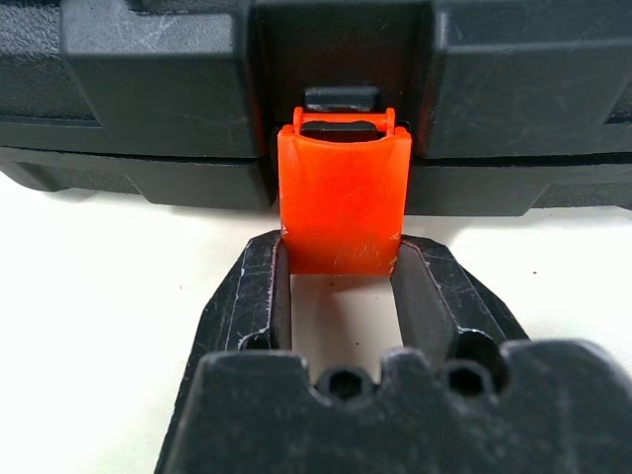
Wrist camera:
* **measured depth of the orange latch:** 8.5 centimetres
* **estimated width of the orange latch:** 2.8 centimetres
